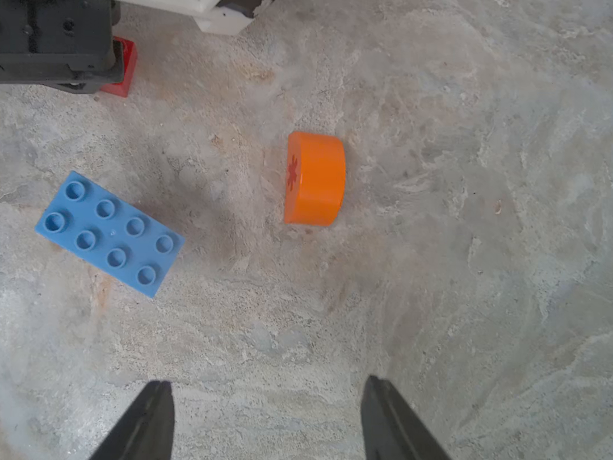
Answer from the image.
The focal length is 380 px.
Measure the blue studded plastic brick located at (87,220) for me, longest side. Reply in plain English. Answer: 64 millimetres or so.
